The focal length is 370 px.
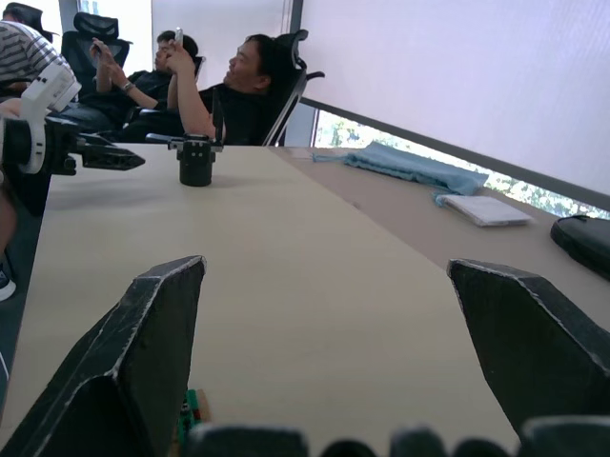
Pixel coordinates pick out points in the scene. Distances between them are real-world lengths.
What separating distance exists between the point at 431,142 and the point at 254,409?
1.011m

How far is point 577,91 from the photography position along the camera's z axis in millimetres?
814

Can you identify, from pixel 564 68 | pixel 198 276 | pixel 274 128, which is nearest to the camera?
pixel 198 276

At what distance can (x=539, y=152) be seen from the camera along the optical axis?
86.4cm

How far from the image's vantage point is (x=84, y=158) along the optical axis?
459mm

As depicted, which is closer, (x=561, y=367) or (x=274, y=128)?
(x=561, y=367)

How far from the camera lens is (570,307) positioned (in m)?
0.068

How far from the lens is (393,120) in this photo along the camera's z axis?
1219 mm

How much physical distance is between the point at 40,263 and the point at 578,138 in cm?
97.9

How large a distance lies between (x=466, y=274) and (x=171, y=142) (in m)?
0.512

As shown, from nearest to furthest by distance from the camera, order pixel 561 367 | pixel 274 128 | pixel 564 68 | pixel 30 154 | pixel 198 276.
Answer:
pixel 561 367 < pixel 198 276 < pixel 30 154 < pixel 564 68 < pixel 274 128

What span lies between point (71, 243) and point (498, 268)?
0.390m

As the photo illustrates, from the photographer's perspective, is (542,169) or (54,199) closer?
(54,199)

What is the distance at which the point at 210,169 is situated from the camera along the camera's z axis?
1.837 feet

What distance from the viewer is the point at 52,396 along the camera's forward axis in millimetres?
56

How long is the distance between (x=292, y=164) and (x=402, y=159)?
0.846ft

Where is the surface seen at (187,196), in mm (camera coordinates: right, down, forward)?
(-163, -45, 512)

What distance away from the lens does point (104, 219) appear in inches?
16.22

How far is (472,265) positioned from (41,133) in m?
0.476

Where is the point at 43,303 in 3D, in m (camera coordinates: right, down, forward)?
(-0.198, 0.055, 0.279)

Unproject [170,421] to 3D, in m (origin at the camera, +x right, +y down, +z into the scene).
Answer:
(-0.027, 0.038, 0.075)

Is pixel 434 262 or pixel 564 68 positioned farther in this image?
pixel 564 68

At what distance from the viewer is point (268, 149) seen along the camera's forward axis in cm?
82.8
